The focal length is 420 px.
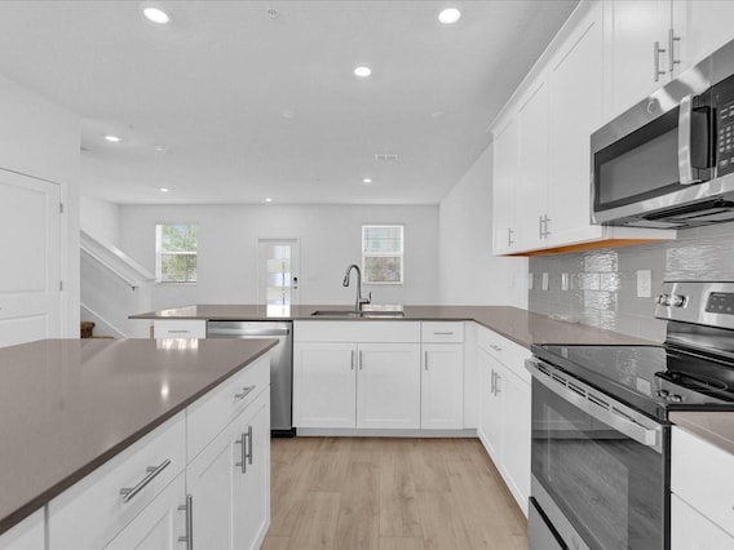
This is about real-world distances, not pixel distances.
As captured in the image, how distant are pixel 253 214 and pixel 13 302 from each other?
5271mm

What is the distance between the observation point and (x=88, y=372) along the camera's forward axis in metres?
1.28

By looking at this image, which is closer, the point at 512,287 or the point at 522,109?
the point at 522,109

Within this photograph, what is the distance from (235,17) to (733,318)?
255 cm

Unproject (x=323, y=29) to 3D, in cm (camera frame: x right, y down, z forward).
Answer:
(-24, -137, 236)

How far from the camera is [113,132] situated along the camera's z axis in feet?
13.9

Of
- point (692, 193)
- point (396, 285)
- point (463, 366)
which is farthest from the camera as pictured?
point (396, 285)

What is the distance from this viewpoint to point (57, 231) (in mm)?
3786

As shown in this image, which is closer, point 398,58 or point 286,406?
point 398,58

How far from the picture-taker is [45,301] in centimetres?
367

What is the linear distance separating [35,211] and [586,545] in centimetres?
432

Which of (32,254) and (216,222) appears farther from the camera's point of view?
(216,222)

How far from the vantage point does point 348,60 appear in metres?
2.69

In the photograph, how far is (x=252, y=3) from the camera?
2156mm

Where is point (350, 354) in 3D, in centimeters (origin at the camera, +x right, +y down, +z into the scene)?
(-11, 58, 308)

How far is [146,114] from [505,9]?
9.95ft

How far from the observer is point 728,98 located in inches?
38.7

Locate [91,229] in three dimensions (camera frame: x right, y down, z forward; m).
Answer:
(-5.03, -0.84, 7.89)

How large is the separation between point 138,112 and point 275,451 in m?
3.01

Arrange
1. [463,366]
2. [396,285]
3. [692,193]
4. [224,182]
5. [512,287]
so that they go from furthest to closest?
[396,285] > [224,182] > [512,287] > [463,366] > [692,193]

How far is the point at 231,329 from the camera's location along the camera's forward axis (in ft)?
10.2

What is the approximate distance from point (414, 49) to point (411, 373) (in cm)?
215

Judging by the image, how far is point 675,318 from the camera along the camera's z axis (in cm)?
142
